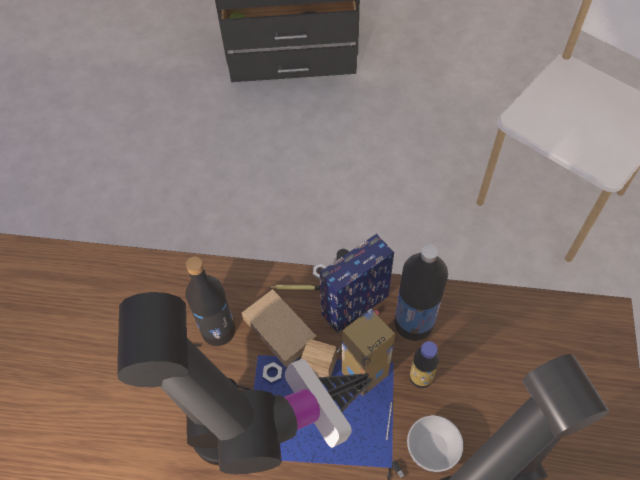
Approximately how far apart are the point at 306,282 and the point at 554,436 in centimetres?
80.5

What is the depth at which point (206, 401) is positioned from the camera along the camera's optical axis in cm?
99.2

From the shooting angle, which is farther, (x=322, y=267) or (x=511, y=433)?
(x=322, y=267)

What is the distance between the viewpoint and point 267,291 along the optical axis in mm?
1564

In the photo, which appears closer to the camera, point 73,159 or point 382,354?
point 382,354

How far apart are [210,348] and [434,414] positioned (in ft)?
1.64

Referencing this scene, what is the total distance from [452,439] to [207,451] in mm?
488

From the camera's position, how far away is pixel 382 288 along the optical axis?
1486 millimetres

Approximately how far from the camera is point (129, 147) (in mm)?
2771

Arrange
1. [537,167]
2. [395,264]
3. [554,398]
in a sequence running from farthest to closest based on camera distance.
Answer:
[537,167]
[395,264]
[554,398]

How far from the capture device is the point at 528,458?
34.76 inches

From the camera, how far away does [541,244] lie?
97.84 inches

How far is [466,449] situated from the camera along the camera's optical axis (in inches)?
53.82

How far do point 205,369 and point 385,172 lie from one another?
5.887 feet

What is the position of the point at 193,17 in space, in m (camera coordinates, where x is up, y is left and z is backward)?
(1.035, 0.589, -3.170)

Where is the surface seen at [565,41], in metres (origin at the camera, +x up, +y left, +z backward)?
(0.882, -1.091, -3.028)

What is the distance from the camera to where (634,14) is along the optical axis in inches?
81.21
